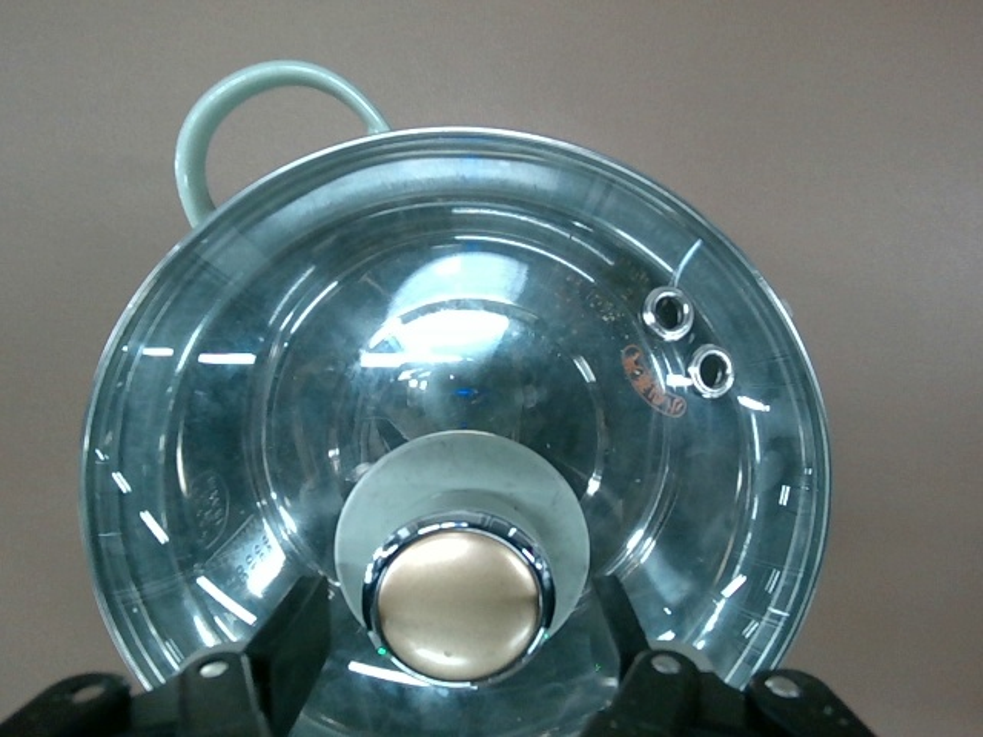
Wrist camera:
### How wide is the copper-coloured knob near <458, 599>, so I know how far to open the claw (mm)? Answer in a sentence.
Measured across, the copper-coloured knob near <458, 599> comes to 40 millimeters.

